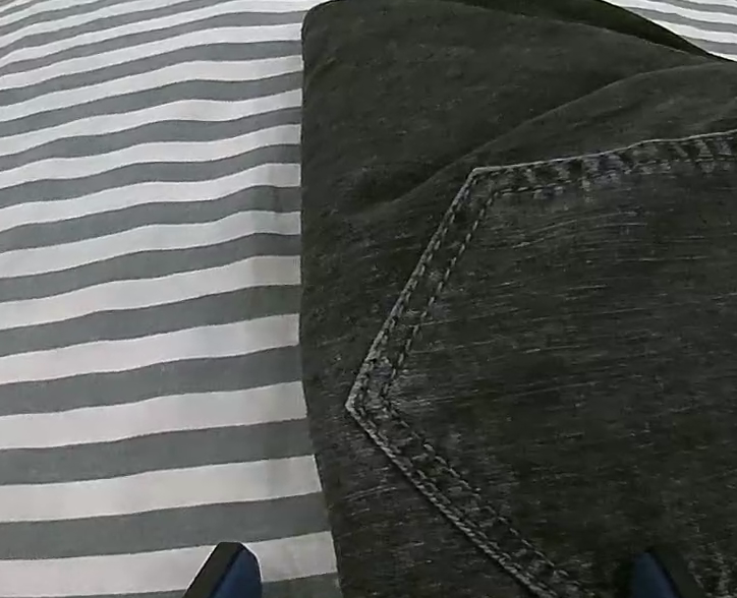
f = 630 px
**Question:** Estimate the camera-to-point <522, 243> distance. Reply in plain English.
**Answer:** The estimated depth of point <522, 243> from the camera is 130 mm.

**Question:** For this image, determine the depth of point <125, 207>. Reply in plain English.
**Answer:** Point <125, 207> has a depth from the camera of 166 mm.

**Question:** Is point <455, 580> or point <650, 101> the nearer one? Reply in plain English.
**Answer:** In the comparison between point <455, 580> and point <650, 101>, the closer to the camera is point <455, 580>.

